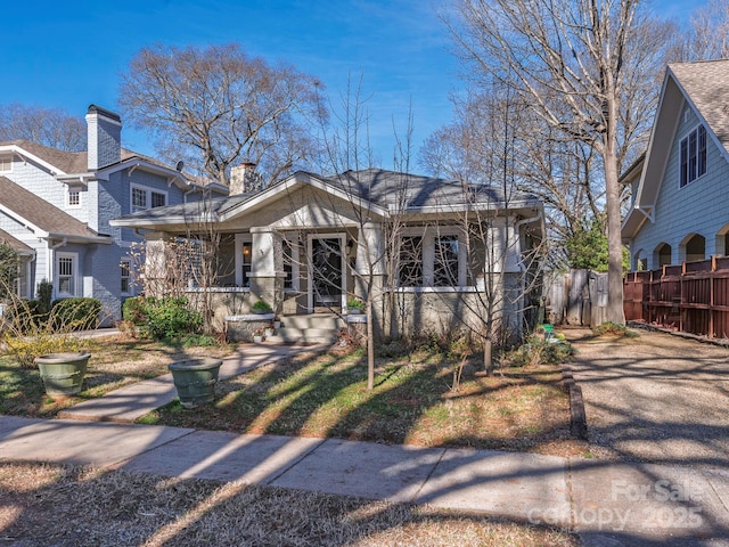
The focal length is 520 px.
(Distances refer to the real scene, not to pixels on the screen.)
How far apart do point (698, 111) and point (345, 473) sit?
1245 centimetres

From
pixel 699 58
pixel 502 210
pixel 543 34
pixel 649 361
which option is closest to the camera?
pixel 649 361

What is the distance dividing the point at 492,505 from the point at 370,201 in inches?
298

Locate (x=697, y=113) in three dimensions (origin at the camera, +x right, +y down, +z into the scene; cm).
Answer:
(784, -377, 1222)

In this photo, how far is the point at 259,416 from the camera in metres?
5.82

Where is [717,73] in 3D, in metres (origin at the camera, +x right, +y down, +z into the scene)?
(9.37, -5.31, 13.80)

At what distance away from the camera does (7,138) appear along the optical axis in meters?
32.6

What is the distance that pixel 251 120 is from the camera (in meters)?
29.7

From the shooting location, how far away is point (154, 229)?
13.1 meters

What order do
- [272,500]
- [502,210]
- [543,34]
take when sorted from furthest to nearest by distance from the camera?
1. [543,34]
2. [502,210]
3. [272,500]

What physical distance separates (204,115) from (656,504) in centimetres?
2946

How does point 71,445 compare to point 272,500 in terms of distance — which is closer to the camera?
point 272,500

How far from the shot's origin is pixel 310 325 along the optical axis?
38.3 ft

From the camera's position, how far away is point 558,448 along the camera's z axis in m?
4.61

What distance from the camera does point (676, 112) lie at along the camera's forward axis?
1480 centimetres

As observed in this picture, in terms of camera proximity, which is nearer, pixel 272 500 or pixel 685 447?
pixel 272 500

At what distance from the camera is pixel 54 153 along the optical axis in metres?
20.5

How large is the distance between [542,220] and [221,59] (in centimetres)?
2292

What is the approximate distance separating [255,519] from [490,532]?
151 centimetres

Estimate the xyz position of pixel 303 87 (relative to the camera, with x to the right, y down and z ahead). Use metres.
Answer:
(-3.55, -10.85, 30.25)

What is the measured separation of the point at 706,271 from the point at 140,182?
18.8 meters

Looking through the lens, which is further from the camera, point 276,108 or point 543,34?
point 276,108

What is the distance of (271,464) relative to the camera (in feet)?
14.6
